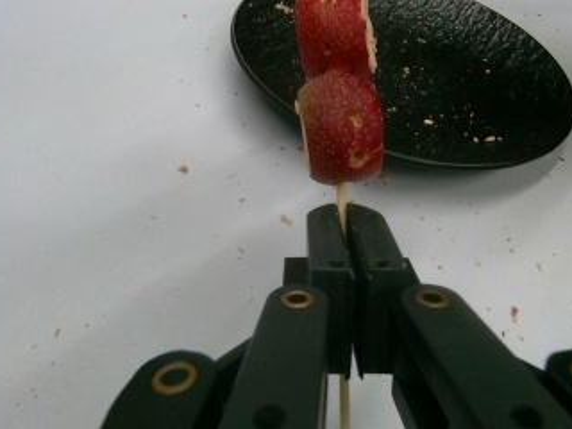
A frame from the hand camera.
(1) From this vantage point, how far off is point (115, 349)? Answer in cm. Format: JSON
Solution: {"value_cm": 13.0}
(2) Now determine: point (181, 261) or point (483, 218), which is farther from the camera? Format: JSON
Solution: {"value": "point (483, 218)"}
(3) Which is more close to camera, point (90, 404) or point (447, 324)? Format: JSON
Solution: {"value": "point (447, 324)"}
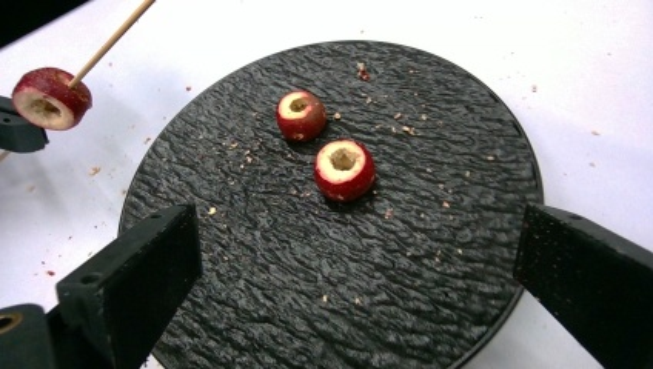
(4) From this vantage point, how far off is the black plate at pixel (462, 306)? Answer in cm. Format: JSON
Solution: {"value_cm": 12.6}
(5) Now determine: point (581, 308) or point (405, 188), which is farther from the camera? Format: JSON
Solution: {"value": "point (405, 188)"}
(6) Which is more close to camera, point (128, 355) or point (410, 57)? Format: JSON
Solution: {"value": "point (128, 355)"}
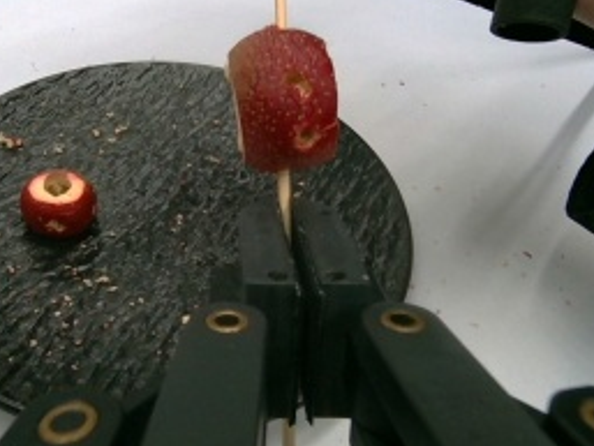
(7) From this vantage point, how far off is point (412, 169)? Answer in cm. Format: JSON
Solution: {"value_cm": 28.9}
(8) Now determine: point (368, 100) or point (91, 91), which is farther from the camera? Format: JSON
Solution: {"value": "point (368, 100)"}
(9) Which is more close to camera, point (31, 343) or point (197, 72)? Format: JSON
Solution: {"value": "point (31, 343)"}
